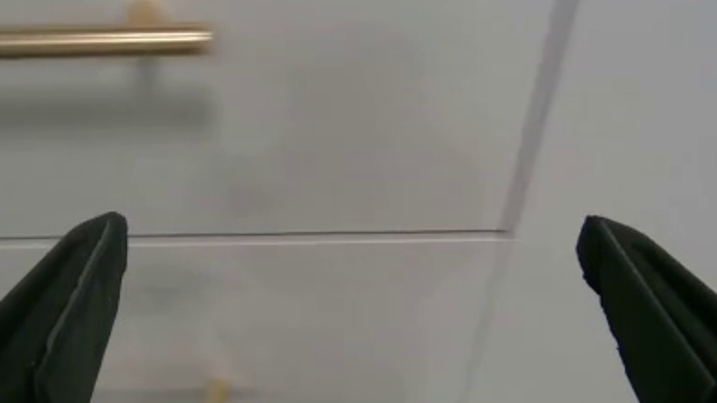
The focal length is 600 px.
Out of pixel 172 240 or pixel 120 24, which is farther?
pixel 172 240

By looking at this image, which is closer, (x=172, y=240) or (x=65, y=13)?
(x=65, y=13)

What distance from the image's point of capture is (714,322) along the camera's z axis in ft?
0.309

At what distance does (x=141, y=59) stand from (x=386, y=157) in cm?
11.7

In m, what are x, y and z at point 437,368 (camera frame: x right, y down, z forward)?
(0.053, 0.113, 0.404)

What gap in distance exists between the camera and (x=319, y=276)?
333 millimetres

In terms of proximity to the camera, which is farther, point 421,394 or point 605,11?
point 421,394

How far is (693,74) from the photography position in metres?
0.282

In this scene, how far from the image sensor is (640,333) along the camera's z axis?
10.3cm

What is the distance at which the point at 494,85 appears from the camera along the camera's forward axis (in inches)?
10.70

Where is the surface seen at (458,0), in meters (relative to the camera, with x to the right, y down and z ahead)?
(0.038, -0.078, 0.244)

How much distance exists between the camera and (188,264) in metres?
0.314

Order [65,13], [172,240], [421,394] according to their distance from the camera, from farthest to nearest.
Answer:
[421,394] > [172,240] > [65,13]

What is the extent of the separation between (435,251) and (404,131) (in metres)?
0.080

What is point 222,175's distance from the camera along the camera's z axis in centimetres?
28.2

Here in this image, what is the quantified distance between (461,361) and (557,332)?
0.064m

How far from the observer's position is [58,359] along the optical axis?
0.083 meters

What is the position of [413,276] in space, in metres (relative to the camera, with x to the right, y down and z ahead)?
(0.031, 0.043, 0.342)

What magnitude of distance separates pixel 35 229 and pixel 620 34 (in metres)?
0.281

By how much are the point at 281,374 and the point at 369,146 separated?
18.4 centimetres

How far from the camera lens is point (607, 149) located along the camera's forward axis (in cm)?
30.3

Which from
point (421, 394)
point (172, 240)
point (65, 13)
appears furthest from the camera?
point (421, 394)

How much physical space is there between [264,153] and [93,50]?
0.089 meters
